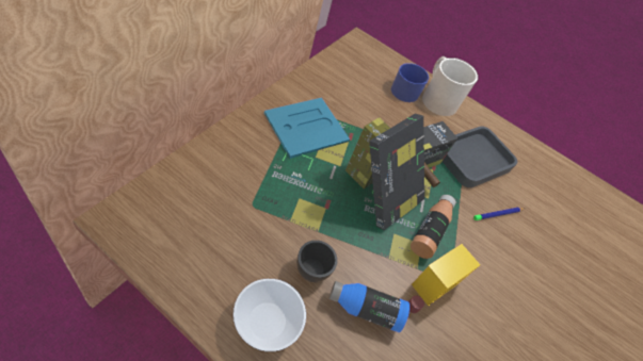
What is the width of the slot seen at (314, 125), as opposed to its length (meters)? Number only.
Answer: 0.028
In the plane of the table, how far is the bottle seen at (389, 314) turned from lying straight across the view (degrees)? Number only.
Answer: 16
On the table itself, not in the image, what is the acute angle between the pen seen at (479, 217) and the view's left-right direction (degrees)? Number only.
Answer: 18
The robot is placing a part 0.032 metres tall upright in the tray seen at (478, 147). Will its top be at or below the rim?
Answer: No.
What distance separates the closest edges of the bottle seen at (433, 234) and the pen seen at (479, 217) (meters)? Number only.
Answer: 0.049
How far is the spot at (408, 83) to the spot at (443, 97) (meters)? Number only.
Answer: 0.083
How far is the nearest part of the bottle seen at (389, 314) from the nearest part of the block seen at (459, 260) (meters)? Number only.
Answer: 0.045
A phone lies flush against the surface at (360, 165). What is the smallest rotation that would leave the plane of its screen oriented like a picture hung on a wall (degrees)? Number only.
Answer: 0
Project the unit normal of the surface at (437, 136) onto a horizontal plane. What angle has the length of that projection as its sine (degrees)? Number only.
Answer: 0
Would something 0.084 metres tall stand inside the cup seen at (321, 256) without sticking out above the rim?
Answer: No.
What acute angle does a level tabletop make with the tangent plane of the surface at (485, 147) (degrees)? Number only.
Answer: 1
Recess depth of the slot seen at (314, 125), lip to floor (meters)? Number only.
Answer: 0.005
